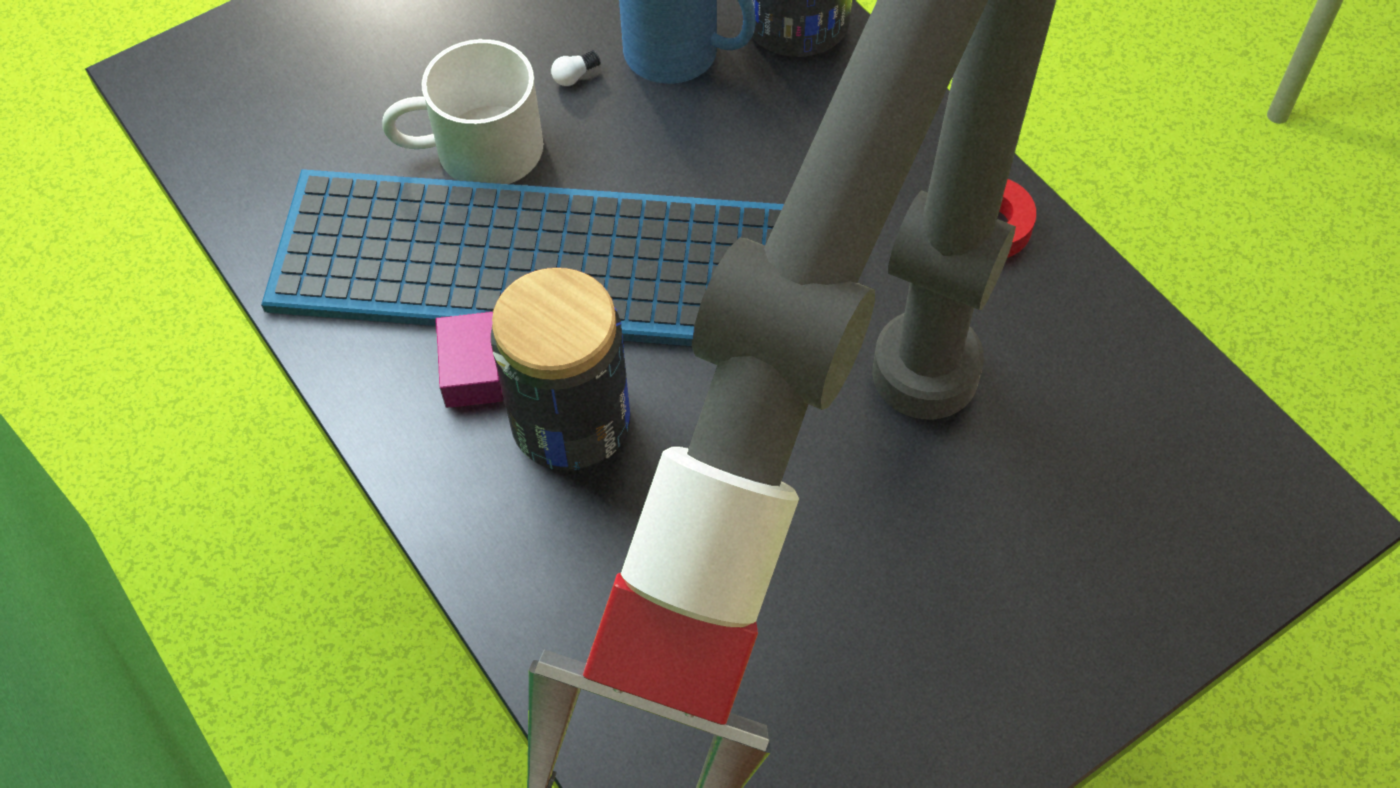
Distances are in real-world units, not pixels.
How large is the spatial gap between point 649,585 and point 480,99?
26.72 inches

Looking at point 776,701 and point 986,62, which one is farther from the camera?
point 776,701

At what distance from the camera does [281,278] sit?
116.2cm

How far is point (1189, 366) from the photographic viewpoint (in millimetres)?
1133

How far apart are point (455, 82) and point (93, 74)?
320 millimetres

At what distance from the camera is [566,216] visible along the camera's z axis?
1.193 meters

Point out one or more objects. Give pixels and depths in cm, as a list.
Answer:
- block (467, 360): 110.8 cm
- bulb (574, 67): 126.4 cm

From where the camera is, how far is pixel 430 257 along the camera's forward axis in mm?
1171

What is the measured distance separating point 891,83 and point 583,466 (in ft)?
1.599

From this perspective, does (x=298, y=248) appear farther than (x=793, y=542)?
Yes

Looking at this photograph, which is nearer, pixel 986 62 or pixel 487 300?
pixel 986 62

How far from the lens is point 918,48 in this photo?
0.664 meters

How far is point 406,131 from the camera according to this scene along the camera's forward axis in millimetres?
1257

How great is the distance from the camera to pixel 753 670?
40.00 inches

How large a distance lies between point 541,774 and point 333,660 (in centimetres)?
103.0

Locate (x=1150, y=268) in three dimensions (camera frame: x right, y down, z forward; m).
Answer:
(0.561, -0.156, 1.930)

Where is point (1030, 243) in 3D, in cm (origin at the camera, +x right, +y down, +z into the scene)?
(25.4, -11.6, 119.2)

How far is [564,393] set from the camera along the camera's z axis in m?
0.999
